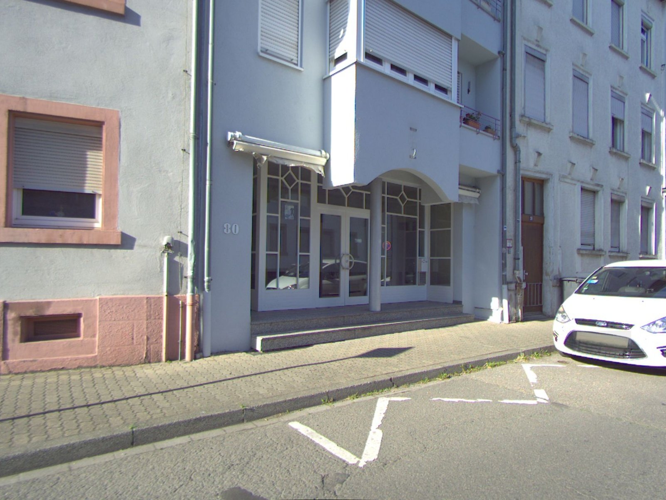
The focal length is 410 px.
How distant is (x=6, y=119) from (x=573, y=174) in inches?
520

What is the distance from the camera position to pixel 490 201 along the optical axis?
999 cm

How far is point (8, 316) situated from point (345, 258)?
19.6 ft

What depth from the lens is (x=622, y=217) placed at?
46.2 ft

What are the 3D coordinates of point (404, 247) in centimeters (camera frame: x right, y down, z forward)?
(202, -6, 1155)

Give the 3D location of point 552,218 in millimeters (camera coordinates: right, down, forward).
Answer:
(6067, -832, 11386)

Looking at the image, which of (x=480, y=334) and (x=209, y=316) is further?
(x=480, y=334)

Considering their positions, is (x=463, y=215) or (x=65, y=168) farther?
(x=463, y=215)

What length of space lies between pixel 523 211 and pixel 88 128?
9.96 metres

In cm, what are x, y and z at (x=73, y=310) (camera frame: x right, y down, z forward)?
(-327, 73, 513)

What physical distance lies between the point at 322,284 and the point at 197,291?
26.1 feet

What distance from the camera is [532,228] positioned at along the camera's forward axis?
11.3m

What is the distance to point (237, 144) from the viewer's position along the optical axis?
6.11 metres

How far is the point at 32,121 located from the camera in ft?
17.1

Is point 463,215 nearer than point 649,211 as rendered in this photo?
Yes

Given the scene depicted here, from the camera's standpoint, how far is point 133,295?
542cm

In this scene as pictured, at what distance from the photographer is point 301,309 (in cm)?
815

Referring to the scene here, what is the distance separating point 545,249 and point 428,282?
3350mm

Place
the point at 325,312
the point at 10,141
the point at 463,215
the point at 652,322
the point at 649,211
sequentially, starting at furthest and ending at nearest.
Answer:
the point at 649,211 > the point at 463,215 > the point at 325,312 > the point at 652,322 > the point at 10,141

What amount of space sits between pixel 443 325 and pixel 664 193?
13.4 meters

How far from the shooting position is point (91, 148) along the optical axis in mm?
5476

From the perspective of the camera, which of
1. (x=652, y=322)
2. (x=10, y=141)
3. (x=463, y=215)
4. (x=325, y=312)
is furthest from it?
(x=463, y=215)

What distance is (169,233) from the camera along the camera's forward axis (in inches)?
224
